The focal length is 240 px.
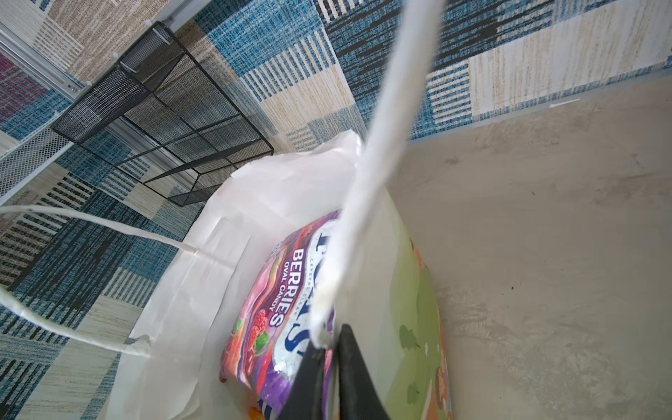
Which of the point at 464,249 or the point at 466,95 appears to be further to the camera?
the point at 466,95

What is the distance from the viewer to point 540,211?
0.318 m

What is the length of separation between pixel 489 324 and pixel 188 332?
0.316 metres

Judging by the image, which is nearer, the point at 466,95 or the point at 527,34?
the point at 527,34

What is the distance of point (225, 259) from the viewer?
0.224m

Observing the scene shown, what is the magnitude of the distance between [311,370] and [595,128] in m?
0.501

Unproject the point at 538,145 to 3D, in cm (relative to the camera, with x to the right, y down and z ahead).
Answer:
(32.3, -9.1, 37.0)

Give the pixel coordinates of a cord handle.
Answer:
(375,152)

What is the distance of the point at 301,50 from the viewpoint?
1.468 feet

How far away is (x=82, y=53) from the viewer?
51.8 cm

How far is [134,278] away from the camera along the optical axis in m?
0.662

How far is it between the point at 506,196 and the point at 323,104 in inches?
15.07

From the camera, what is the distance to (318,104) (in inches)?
20.67

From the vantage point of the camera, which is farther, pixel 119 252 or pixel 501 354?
pixel 119 252

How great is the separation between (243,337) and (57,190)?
28.28 inches

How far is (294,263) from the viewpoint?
6.74 inches

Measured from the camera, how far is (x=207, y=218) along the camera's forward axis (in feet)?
0.709

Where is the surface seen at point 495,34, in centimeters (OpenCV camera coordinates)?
(26.0, -25.7, 37.5)
